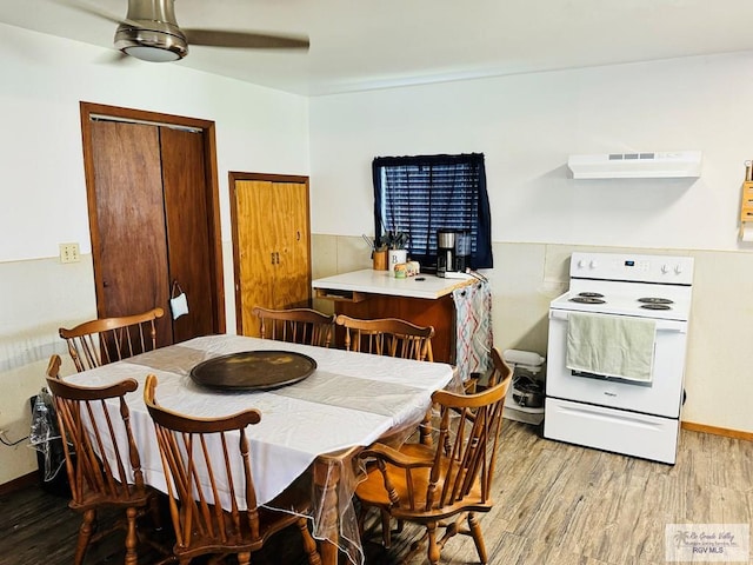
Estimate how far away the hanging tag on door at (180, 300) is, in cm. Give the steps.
Edge pixels: (174, 280), (181, 317)
Physical size ≈ 24.3 cm
Size in pixels = √((181 − 174)² + (317 − 280)²) = 38 px
Focal length ≈ 550 px
Depth = focal length × physical size ÷ size in pixels = 550 × 24.3 ÷ 38 = 351.7 cm
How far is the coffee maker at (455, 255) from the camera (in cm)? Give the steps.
Edge pixels: (444, 228), (444, 277)
Physical size ≈ 35.1 cm
Size in pixels = 277 − 228 = 49 px
Depth = focal length × physical size ÷ size in pixels = 550 × 35.1 ÷ 49 = 394.0 cm
